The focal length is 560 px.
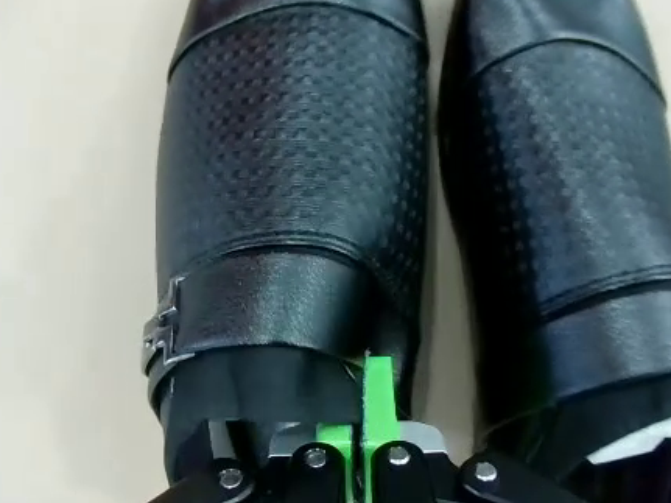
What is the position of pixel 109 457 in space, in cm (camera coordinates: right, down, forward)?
(-10.2, 9.3, 23.0)

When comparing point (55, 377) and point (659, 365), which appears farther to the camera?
point (55, 377)

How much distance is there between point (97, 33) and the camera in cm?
19.2

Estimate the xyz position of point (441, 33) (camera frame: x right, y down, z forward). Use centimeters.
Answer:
(3.8, -7.9, 19.2)

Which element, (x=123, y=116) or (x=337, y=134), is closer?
(x=337, y=134)

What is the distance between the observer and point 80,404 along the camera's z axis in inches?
8.83

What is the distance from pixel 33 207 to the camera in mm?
206

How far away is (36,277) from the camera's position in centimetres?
21.2

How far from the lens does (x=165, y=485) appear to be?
233mm

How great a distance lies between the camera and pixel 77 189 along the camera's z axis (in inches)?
8.05

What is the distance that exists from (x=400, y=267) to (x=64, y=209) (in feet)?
0.45

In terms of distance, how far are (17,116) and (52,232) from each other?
5.0cm

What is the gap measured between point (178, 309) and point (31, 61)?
0.13m

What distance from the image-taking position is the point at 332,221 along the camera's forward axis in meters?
0.15

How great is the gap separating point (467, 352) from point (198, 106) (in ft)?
0.46

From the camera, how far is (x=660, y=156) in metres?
0.15

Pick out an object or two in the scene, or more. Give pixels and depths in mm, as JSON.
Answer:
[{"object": "buckled shoe", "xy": [296, 114], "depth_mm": 152}]

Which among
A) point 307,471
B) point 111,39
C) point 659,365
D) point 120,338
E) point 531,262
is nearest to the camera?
point 307,471
